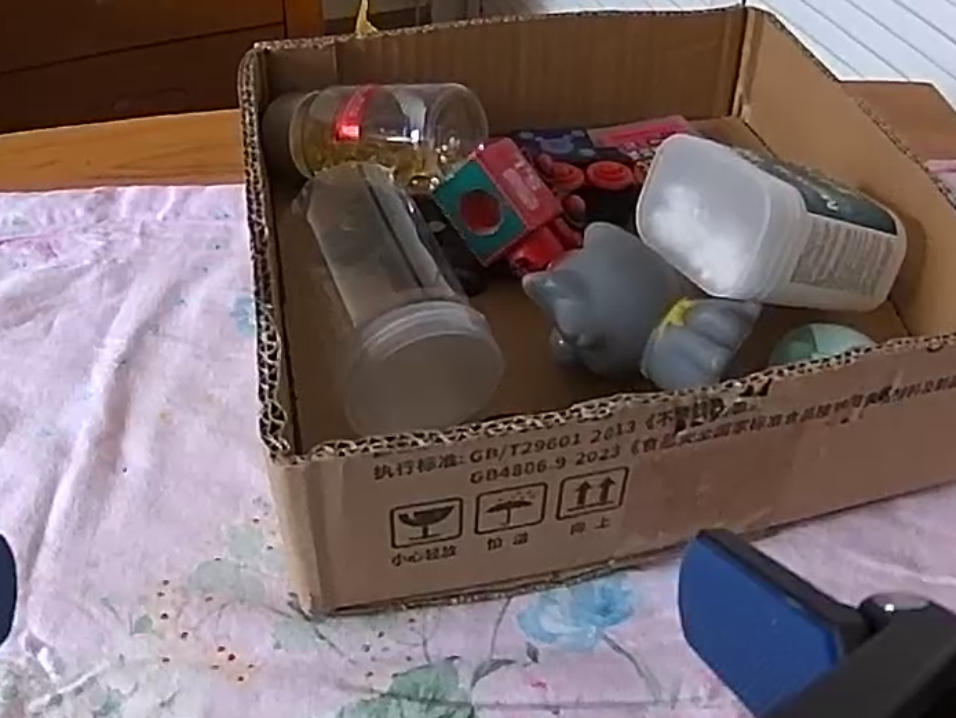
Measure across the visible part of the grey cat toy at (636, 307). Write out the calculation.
Real size ≈ 4.5 cm
Edges: (598, 373), (664, 260)
Apparent size = √((664 - 598)² + (373 - 260)²) = 131 px
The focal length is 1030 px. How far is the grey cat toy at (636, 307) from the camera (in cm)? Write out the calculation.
Depth = focal length · real size / apparent size = 1030 · 4.5 / 131 = 35.4 cm
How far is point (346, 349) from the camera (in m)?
0.32
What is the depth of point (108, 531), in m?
0.34
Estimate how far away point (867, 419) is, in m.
0.28
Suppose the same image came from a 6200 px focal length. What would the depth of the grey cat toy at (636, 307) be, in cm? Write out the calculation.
Depth = focal length · real size / apparent size = 6200 · 4.5 / 131 = 213.0 cm
